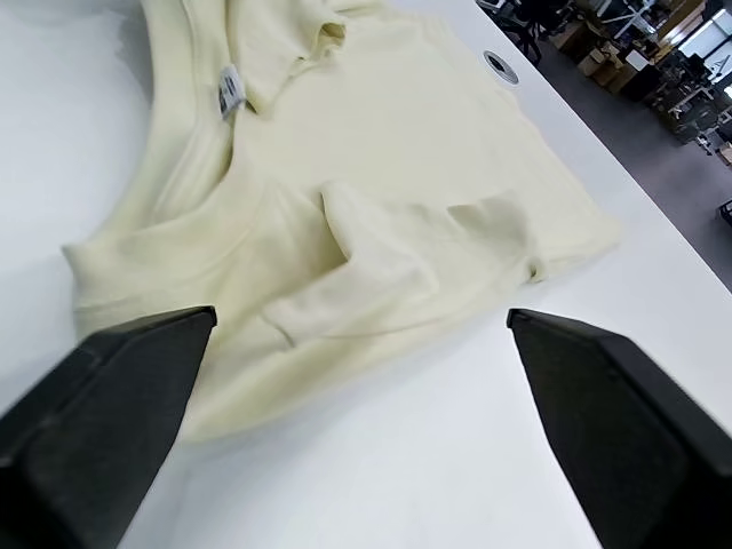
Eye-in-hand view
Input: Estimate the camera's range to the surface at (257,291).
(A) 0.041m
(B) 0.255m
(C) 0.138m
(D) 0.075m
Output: C
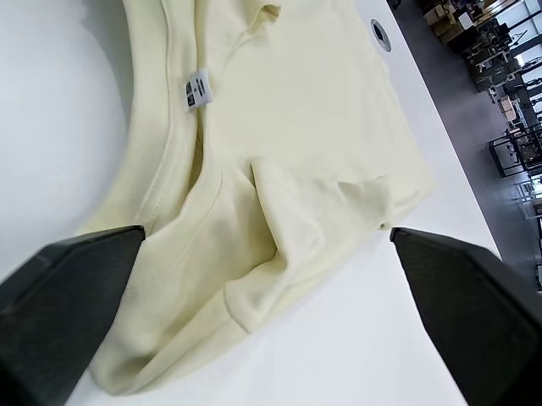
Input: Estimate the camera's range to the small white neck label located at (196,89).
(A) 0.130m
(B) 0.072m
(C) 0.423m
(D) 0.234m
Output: A
